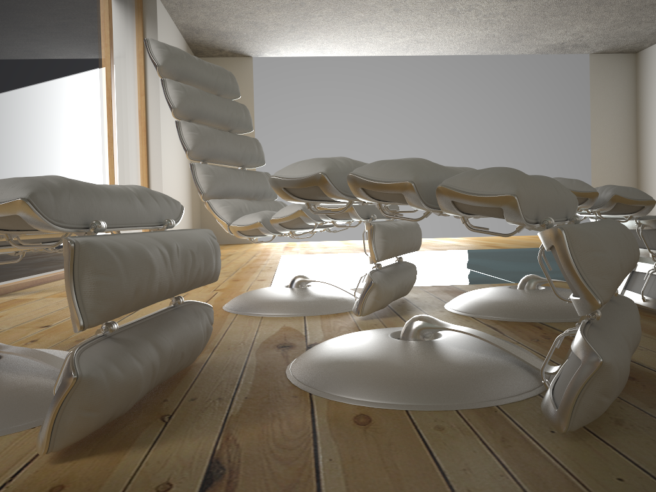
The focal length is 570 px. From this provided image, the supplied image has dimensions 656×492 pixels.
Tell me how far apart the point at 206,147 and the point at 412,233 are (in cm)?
79

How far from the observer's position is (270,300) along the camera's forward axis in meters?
1.93

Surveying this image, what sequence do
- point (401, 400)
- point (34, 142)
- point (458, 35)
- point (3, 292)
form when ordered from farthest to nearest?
1. point (458, 35)
2. point (34, 142)
3. point (3, 292)
4. point (401, 400)

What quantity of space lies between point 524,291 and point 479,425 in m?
1.06

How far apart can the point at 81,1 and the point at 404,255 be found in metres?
2.92

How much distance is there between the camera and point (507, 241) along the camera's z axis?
6.22 meters

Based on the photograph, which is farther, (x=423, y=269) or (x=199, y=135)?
(x=423, y=269)

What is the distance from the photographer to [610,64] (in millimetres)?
7741

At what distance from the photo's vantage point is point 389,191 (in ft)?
3.01

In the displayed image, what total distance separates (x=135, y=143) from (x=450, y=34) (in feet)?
12.9

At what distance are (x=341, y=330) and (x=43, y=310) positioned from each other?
3.99ft

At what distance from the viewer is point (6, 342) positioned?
5.10ft

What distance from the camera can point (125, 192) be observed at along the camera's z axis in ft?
3.44

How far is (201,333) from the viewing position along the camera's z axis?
1.16 meters

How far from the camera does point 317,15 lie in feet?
19.7

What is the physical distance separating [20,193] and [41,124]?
2.72 metres

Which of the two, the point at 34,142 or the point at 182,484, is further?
the point at 34,142

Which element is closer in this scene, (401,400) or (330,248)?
(401,400)

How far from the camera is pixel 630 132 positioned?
7779mm

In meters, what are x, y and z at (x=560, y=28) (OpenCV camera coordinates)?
(2.71, -2.34, 6.62)

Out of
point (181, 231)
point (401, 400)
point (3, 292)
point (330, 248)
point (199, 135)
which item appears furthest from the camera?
point (330, 248)

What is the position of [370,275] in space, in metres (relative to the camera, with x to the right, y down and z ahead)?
(0.13, 0.14, 1.75)

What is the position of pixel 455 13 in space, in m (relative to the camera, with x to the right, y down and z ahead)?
(1.35, -2.29, 6.02)
